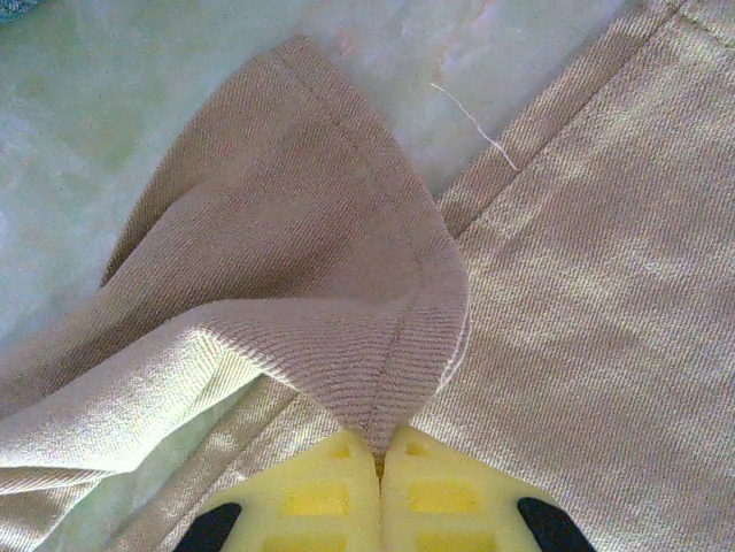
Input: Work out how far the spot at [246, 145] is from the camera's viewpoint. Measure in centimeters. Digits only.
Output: 17.0
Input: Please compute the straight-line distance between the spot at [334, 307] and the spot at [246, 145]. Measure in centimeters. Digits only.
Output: 7.8
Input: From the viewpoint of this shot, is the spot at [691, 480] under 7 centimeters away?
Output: No.
